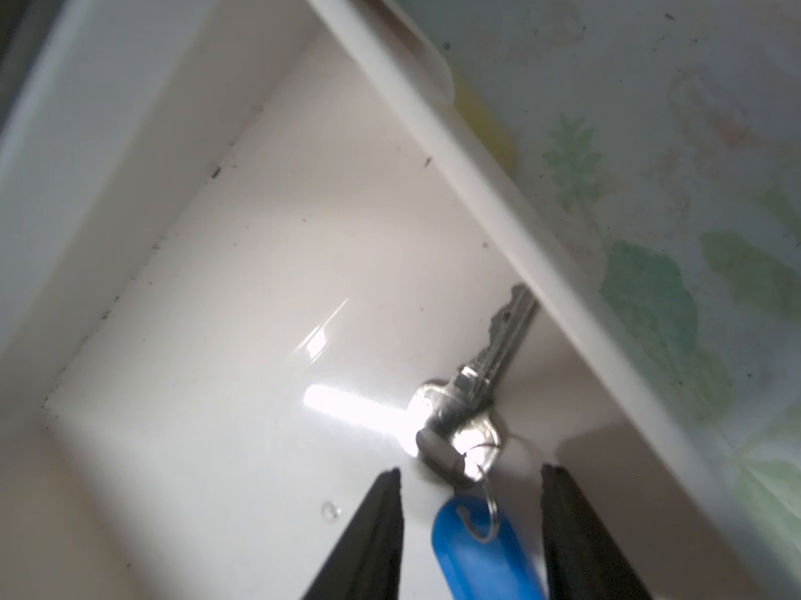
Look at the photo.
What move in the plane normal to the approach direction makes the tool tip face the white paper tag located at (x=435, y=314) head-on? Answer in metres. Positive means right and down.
Not found
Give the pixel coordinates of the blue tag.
(x=478, y=547)
